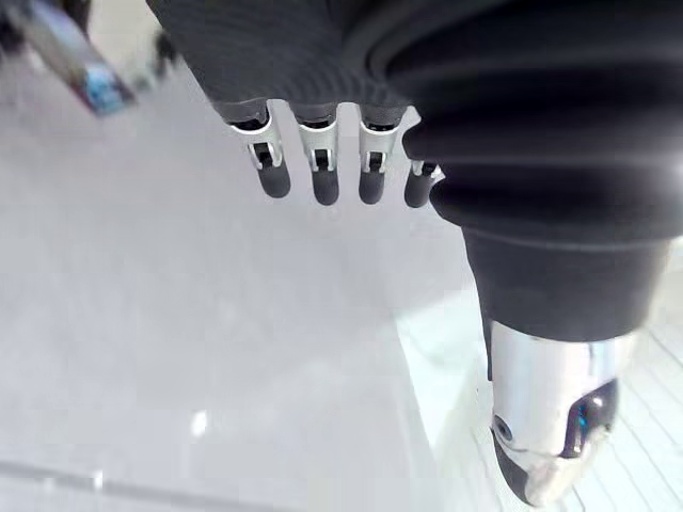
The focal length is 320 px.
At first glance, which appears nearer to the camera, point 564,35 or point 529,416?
point 564,35

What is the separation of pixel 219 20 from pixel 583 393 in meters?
0.200

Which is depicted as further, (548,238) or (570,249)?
(570,249)

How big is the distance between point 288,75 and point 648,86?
0.250 feet

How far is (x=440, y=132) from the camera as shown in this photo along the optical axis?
0.221ft

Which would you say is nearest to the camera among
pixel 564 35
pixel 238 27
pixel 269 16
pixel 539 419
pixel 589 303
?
pixel 564 35

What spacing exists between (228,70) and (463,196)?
71 millimetres

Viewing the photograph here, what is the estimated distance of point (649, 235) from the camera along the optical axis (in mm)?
57

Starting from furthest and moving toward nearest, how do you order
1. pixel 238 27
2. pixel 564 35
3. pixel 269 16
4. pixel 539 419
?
pixel 539 419
pixel 269 16
pixel 238 27
pixel 564 35

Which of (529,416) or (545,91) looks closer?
(545,91)

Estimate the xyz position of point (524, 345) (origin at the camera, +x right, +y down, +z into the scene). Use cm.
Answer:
(7.9, 3.6, 14.9)

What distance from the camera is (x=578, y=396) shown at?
15.0 cm

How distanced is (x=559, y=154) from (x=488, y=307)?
9.6 cm

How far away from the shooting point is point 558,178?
61 mm

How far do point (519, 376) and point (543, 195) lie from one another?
12.5cm

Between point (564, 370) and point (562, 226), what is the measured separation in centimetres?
11.4

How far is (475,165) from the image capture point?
0.071 m

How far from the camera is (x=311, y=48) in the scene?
0.077 meters

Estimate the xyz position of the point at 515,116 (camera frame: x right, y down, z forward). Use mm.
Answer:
(30, -27, 59)

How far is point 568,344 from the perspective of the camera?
137 millimetres

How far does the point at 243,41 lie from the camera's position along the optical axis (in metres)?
0.076

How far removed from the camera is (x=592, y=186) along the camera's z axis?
59 millimetres

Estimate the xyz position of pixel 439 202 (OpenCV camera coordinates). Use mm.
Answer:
(23, -17, 86)
